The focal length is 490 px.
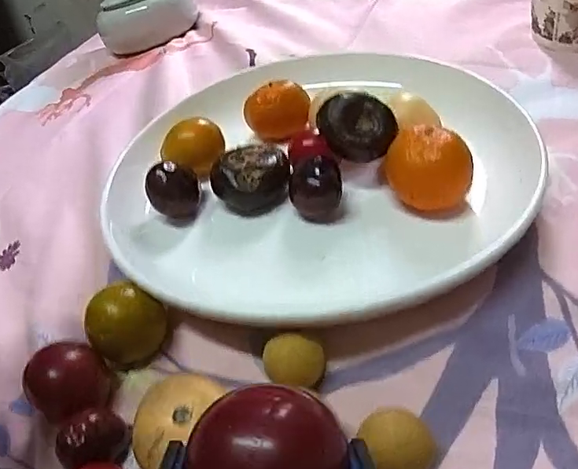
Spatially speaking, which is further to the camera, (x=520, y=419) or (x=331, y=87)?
(x=331, y=87)

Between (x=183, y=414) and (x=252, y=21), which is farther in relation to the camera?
(x=252, y=21)

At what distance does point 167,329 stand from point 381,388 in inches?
4.20

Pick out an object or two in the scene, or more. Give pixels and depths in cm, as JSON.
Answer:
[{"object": "white plate", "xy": [355, 283], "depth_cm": 22.5}, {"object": "red plum", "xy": [269, 459], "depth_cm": 9.5}]

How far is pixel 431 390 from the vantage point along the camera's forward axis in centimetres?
18.2

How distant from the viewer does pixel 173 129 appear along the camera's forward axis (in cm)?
30.5

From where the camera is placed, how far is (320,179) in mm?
251

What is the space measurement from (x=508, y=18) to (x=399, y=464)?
50.0 centimetres

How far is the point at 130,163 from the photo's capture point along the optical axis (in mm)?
307

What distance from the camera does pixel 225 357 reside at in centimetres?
21.2

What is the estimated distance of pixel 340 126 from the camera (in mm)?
258

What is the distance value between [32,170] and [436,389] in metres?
0.397

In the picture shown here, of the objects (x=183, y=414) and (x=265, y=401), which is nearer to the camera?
(x=265, y=401)

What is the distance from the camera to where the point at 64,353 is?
19.2cm

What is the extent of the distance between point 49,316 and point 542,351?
0.262 m

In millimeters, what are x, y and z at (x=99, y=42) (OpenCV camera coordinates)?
(-288, -314, 681)

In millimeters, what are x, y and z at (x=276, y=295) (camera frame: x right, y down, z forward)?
(-6, 29, 228)

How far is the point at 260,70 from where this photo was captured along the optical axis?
14.42 inches
